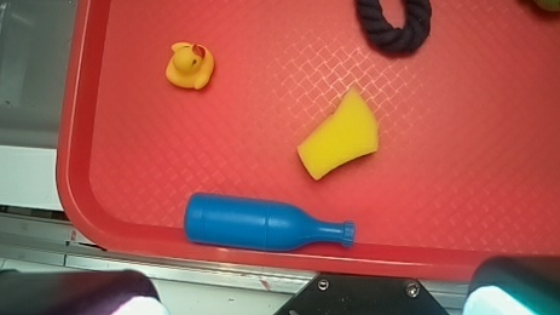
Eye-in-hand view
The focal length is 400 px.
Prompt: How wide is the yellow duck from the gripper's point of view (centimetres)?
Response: 3.0 cm

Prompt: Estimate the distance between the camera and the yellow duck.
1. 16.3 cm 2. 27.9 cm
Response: 2. 27.9 cm

